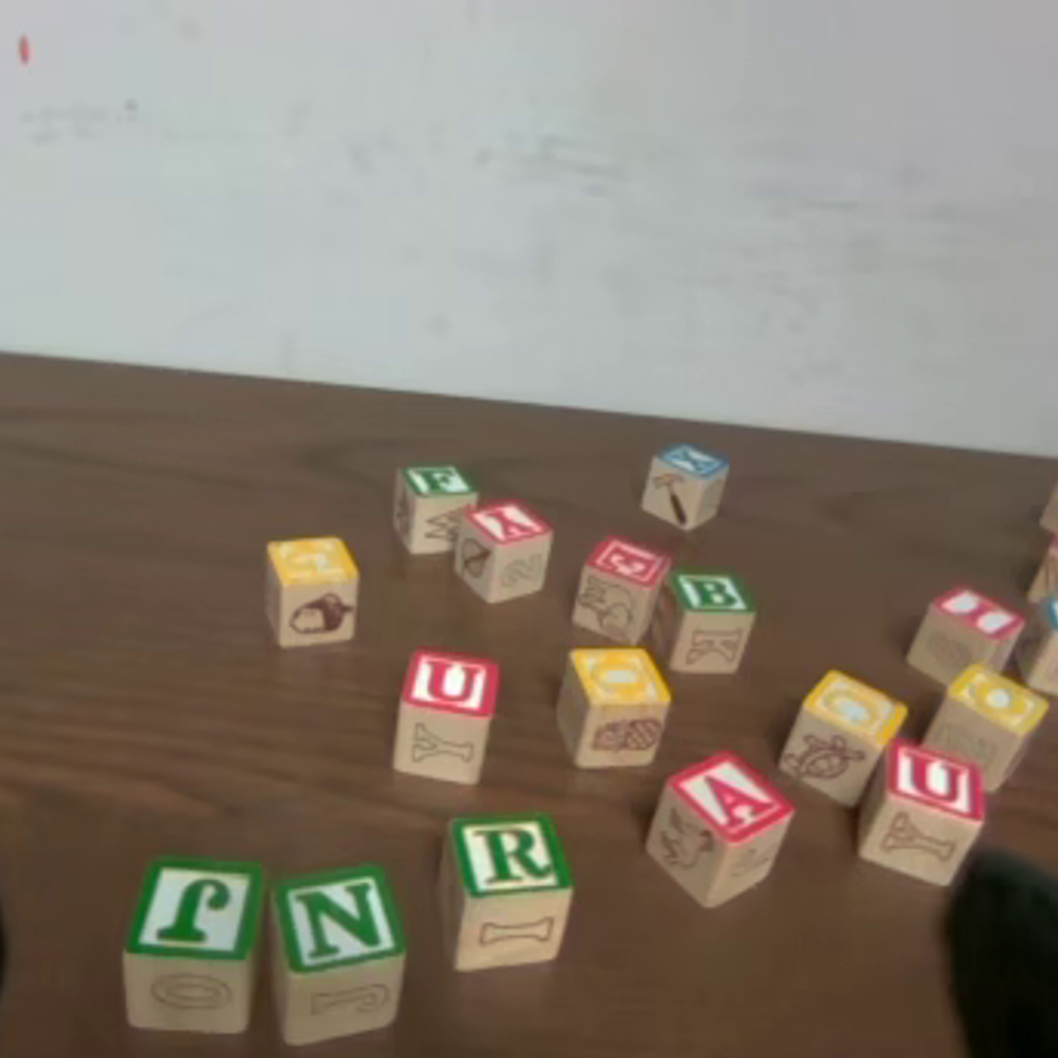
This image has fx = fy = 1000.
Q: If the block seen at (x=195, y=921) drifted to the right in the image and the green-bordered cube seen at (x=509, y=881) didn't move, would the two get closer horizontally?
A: yes
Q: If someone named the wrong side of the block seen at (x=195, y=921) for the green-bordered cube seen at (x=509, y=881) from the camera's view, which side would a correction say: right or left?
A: right
